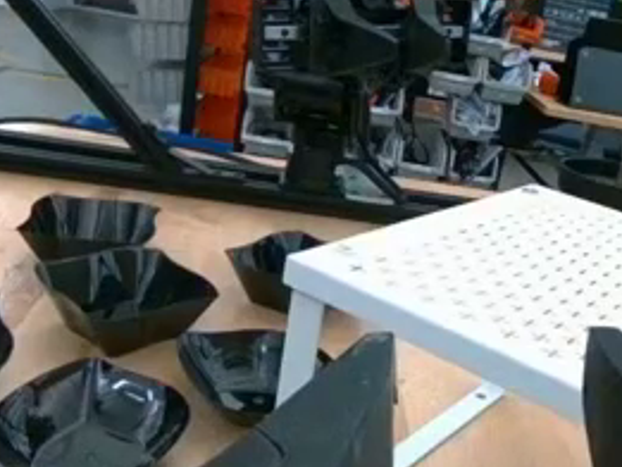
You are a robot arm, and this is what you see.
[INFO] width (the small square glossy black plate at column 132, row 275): 90 millimeters
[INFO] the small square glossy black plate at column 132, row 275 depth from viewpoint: 504 millimeters
